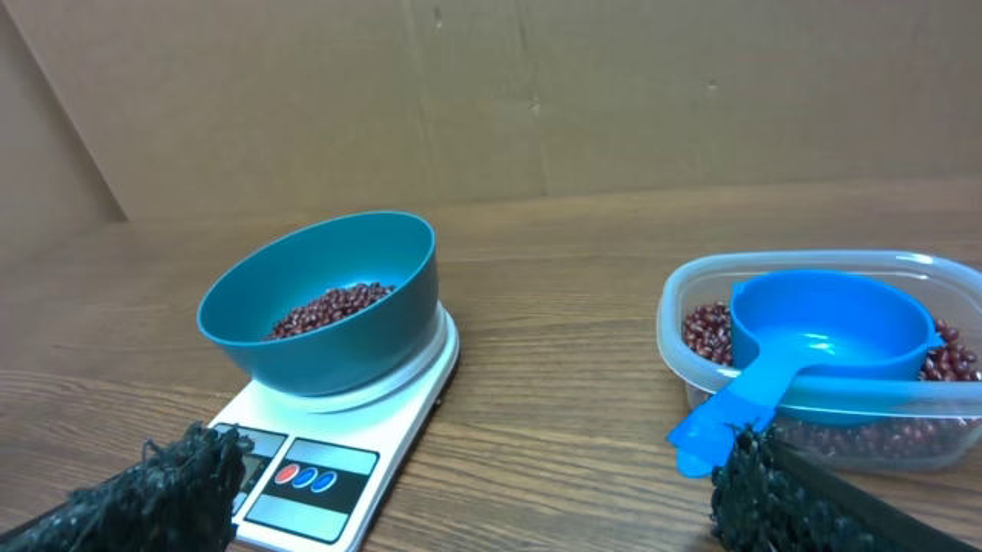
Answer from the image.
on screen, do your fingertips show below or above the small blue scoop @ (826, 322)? The fingertips appear below the small blue scoop @ (826, 322) in the picture.
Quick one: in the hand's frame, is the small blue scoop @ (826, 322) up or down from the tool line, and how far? It's 75 millimetres down in the gripper's frame.
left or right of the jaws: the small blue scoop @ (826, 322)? The answer is right.
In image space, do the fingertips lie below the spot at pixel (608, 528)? No.
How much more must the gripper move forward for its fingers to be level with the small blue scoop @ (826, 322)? 180 millimetres more.
